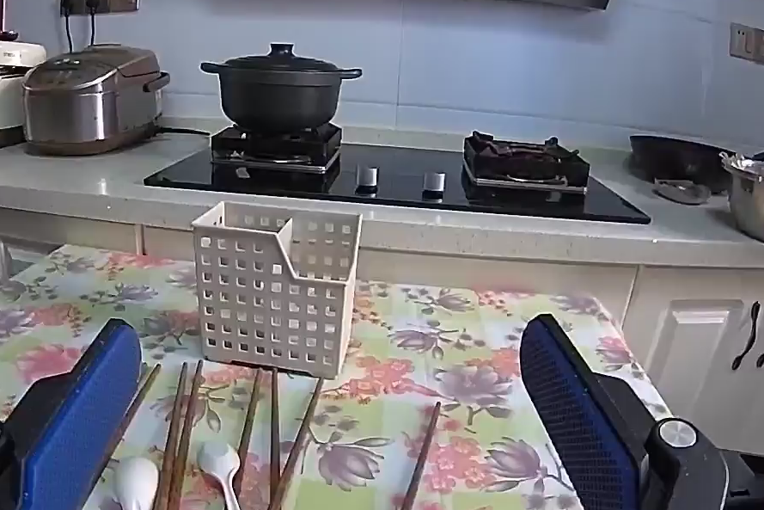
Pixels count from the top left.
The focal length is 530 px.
[request] The white spoon at pixel x=139, y=476 and the black pot at pixel x=283, y=91: distance (millimetres)? Reply in plain English.
[reply] The Euclidean distance from the white spoon at pixel x=139, y=476 to the black pot at pixel x=283, y=91 measures 679 millimeters.
[request] For this image, determine the depth of the white spoon at pixel x=139, y=476. (in millimetres) Reply in plain English.
[reply] The white spoon at pixel x=139, y=476 sits 322 millimeters from the camera.
[request] Before I do anything, I need to know how wide the cream perforated utensil basket is. (in millimetres) Reply in plain English.
[reply] Width-wise, the cream perforated utensil basket comes in at 146 millimeters.
